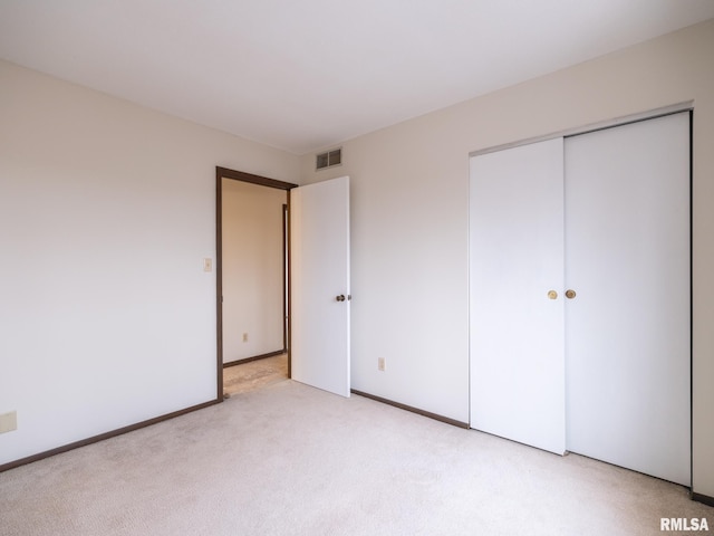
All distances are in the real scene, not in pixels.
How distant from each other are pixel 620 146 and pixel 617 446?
1.80 metres

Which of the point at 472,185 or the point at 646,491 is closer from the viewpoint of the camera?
the point at 646,491

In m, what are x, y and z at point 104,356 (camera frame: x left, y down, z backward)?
(1.80, 0.63, -2.54)

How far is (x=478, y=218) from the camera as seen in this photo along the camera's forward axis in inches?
104

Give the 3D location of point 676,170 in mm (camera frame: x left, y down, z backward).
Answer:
(-1756, -536, -1955)

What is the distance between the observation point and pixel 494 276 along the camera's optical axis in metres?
2.56

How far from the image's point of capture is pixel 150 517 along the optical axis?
1.72 metres

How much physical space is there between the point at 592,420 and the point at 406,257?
169 cm

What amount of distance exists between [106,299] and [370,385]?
224cm

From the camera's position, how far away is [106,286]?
2549mm

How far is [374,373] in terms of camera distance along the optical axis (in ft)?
10.8

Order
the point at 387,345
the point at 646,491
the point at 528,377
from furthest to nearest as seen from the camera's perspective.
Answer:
1. the point at 387,345
2. the point at 528,377
3. the point at 646,491

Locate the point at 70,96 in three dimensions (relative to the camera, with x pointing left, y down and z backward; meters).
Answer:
(1.92, -1.15, -2.39)

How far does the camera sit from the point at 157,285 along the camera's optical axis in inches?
111

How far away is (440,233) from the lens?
2818 mm

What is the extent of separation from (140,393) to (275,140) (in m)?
2.50

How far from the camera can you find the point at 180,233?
296 centimetres

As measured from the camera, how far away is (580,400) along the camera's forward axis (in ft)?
7.45

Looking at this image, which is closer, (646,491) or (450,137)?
(646,491)

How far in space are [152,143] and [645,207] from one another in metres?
3.41

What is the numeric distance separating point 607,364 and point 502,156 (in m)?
1.51

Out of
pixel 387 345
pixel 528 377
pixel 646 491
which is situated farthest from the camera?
pixel 387 345
